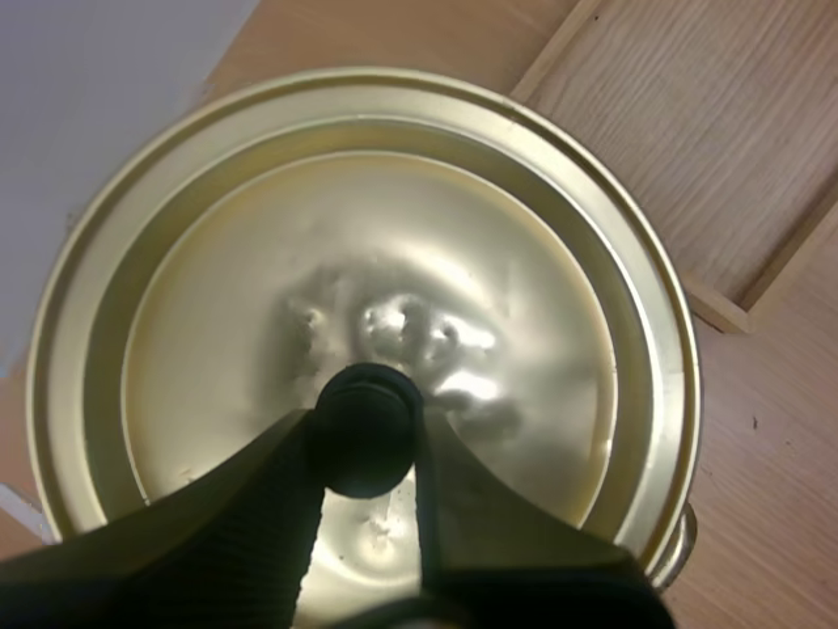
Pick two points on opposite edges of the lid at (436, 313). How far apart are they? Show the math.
Real span: about 16.5 cm
Opposite edges: (48, 291), (692, 329)
Span in pixels = sqrt((692 - 48)^2 + (329 - 291)^2) = 645 px
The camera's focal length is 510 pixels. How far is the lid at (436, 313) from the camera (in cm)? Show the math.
Depth = focal length * real span / span in pixels = 510 * 16.5 / 645 = 13.0 cm
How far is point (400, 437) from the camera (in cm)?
12.0
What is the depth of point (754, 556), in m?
0.26
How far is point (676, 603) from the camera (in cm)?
26.6
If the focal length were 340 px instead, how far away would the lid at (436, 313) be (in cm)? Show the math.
Depth = focal length * real span / span in pixels = 340 * 16.5 / 645 = 8.7 cm
